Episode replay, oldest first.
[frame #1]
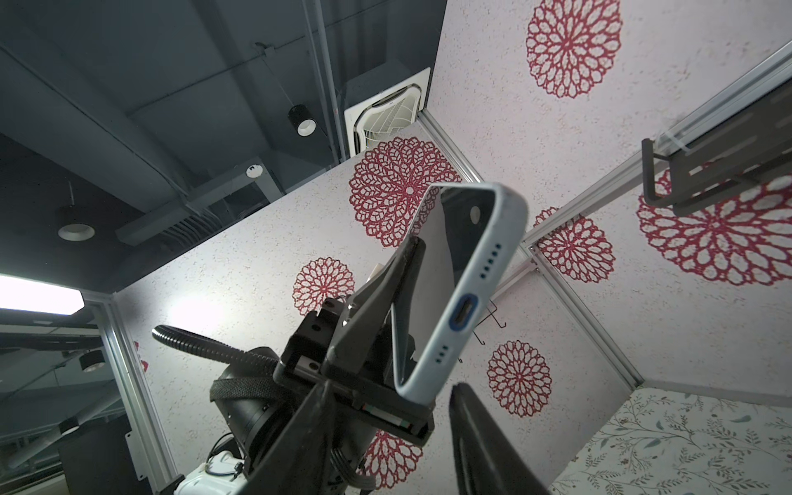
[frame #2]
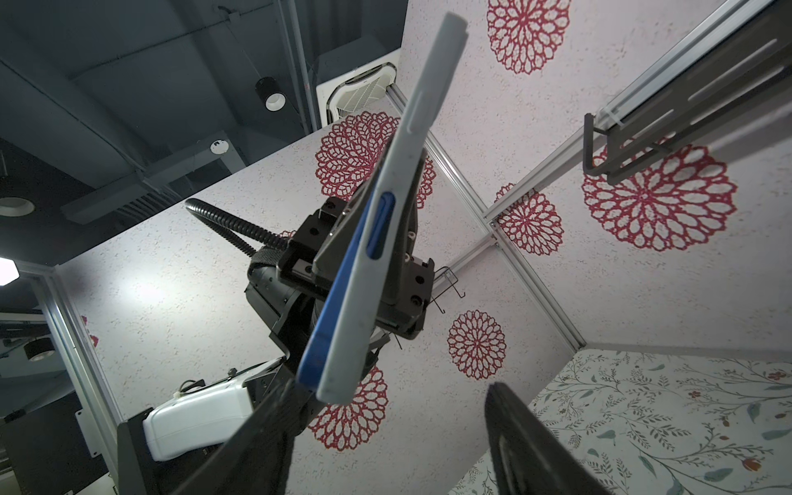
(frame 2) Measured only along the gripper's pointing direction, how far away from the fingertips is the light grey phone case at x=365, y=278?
10 mm
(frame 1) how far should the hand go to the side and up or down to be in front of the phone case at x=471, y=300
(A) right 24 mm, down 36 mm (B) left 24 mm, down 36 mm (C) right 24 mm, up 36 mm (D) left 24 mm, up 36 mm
(C) right 24 mm, up 36 mm
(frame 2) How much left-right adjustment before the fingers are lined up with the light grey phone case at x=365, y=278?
left 8 mm
